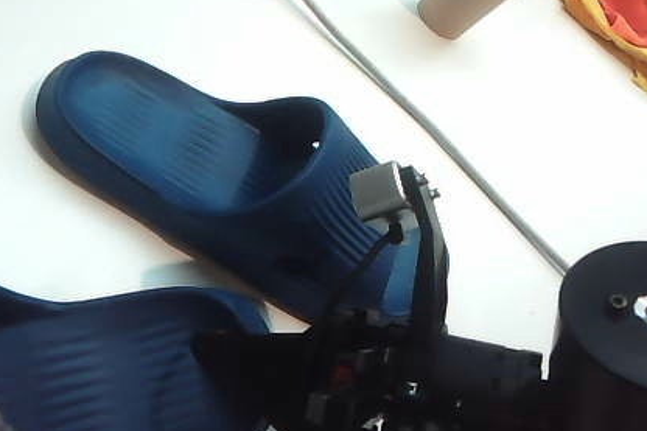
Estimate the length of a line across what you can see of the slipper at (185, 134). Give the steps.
True span ≈ 20.6 cm
Endpoints: (66, 62), (370, 246)
Span in the image = √((370 - 66)² + (246 - 62)²) = 355 px
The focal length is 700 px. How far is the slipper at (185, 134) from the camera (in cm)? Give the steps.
Distance from the camera = focal length × true span / span in the image = 700 × 20.6 / 355 = 40.6 cm
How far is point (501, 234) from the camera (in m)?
0.56
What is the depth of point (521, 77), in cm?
71.0
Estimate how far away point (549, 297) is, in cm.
54.6
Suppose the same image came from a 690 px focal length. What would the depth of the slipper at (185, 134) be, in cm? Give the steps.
Distance from the camera = focal length × true span / span in the image = 690 × 20.6 / 355 = 40.0 cm
